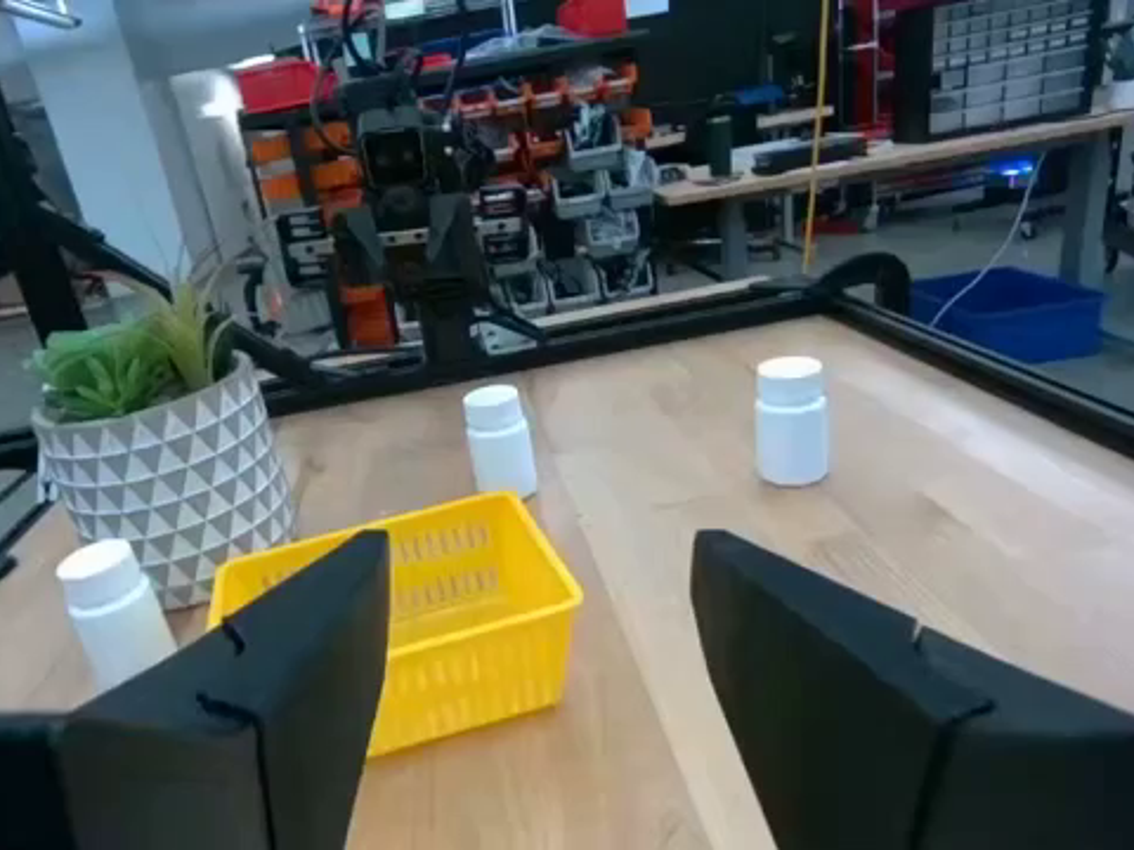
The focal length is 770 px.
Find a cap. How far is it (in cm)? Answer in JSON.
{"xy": [787, 386], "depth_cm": 43.3}
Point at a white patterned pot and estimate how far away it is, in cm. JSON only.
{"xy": [168, 480], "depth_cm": 41.9}
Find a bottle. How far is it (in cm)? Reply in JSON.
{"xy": [499, 440], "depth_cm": 48.8}
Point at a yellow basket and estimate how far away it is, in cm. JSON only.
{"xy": [485, 586], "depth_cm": 39.1}
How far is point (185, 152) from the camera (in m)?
5.117
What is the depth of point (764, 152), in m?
2.366
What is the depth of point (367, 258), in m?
0.542
